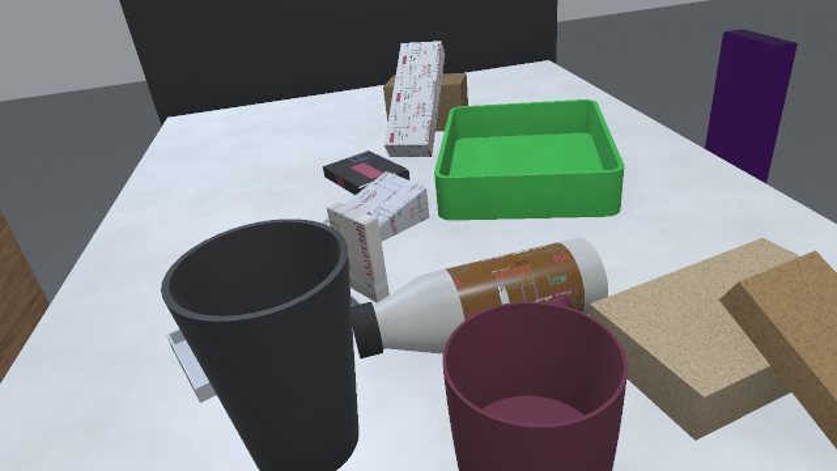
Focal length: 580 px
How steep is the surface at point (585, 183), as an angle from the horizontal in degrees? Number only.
90

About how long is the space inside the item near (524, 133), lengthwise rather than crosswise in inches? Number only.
7

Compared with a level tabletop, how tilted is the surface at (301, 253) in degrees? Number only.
84

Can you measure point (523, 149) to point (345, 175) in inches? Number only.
7

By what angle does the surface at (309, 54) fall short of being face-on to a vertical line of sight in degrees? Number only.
90

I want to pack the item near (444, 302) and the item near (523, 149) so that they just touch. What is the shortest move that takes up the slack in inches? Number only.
4

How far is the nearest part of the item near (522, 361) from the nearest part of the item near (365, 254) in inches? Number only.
5

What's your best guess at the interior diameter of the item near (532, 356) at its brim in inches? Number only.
3

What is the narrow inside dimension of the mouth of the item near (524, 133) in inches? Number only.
6

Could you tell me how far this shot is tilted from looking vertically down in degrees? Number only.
60

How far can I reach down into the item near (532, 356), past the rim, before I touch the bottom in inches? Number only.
2

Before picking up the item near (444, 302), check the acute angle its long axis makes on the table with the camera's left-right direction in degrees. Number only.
15

